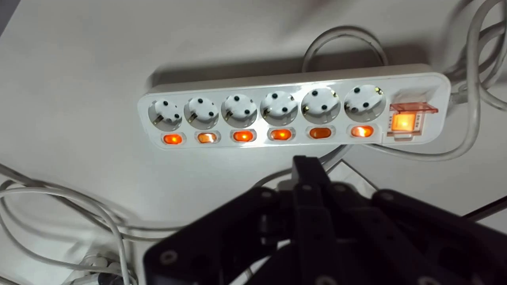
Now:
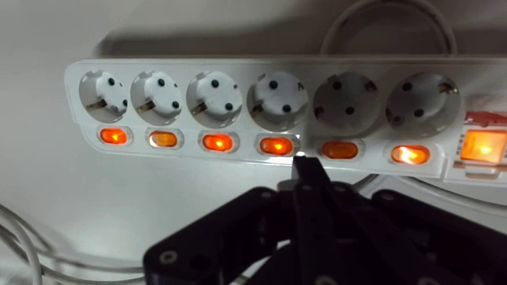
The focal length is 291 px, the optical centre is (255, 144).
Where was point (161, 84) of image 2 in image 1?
[200, 101]
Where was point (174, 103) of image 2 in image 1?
[210, 113]
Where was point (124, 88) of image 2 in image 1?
[178, 108]
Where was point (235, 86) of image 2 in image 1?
[251, 100]
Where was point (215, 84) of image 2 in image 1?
[237, 99]
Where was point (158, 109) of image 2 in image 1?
[199, 117]
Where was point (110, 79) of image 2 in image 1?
[164, 101]
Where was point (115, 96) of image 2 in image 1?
[169, 112]
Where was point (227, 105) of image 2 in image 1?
[246, 111]
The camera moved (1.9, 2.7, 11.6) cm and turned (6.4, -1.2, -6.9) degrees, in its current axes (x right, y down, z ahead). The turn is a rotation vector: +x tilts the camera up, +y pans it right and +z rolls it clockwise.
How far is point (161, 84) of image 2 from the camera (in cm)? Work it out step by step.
Match in image 1: (200, 101)
Lens distortion: small
Without the rotation = (200, 101) rotated by (-6.4, 1.2, 6.9) degrees = (210, 128)
Parallax in x = 210 - 161 = 49 px
Pixels from centre = 210 - 255 = -45 px
Depth = (focal length × move right - pixels from centre × move ahead) / parallax = (291 × 1.9 - (-45) × 11.6) / 49 = (552.9 - (-522)) / 49 = 1074.9 / 49 = 21.9 cm
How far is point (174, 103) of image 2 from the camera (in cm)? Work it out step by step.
Match in image 1: (210, 113)
Lens distortion: small
Without the rotation = (210, 113) rotated by (-6.4, 1.2, 6.9) degrees = (219, 141)
Parallax in x = 219 - 174 = 45 px
Pixels from centre = 219 - 255 = -36 px
Depth = (focal length × move right - pixels from centre × move ahead) / parallax = (291 × 1.9 - (-36) × 11.6) / 45 = (552.9 - (-417.6)) / 45 = 970.5 / 45 = 21.6 cm
